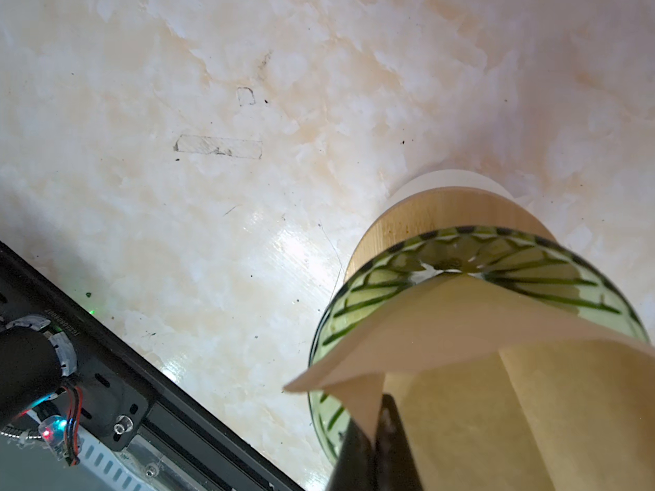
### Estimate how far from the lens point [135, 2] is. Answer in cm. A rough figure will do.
25 cm from the camera.

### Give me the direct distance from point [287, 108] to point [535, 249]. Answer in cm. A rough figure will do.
Around 20 cm, point to point.

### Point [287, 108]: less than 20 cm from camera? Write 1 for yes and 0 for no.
0

